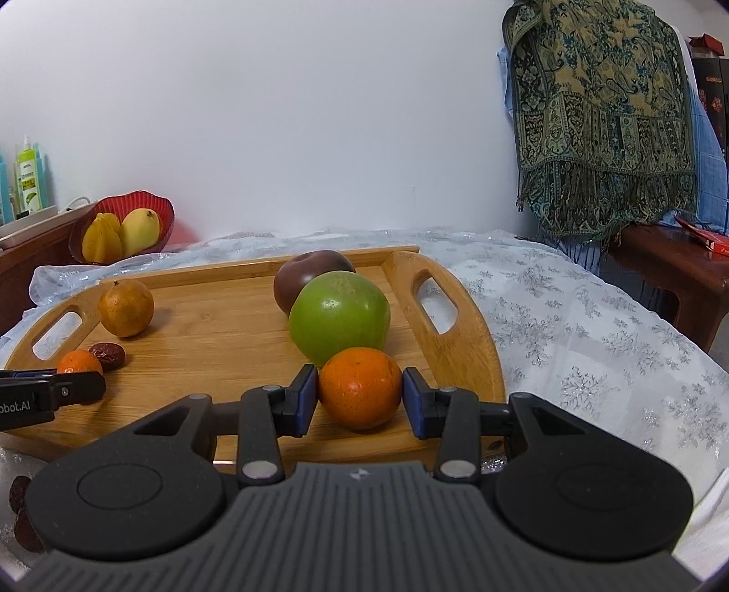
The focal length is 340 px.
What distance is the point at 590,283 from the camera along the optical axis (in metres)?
0.332

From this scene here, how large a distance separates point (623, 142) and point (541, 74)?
0.227 m

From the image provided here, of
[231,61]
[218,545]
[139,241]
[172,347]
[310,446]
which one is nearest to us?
[218,545]

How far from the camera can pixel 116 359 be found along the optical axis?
7.90 inches

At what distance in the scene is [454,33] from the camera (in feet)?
1.731

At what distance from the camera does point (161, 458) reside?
5.4cm

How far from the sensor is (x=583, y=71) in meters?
0.455

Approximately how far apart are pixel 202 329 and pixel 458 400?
228 mm

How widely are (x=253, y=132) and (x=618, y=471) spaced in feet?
2.302

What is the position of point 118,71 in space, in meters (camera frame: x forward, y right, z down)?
(0.490, -0.544, -0.493)

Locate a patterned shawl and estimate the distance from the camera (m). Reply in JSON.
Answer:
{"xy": [602, 119], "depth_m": 0.502}

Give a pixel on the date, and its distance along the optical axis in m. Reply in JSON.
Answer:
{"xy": [107, 355], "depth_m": 0.197}

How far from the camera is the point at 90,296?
27.7cm

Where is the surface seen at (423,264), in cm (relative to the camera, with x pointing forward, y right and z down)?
(28.5, 5.3, -2.3)

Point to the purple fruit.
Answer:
(305,273)

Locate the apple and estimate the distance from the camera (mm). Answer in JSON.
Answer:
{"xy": [340, 319], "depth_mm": 177}

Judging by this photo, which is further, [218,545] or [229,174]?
[229,174]

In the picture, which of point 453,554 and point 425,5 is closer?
point 453,554

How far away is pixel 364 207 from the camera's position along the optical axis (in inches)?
26.48

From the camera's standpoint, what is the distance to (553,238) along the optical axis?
53.1cm

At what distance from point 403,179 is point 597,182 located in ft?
1.337

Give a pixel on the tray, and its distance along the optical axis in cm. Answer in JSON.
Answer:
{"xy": [456, 355], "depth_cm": 19.1}
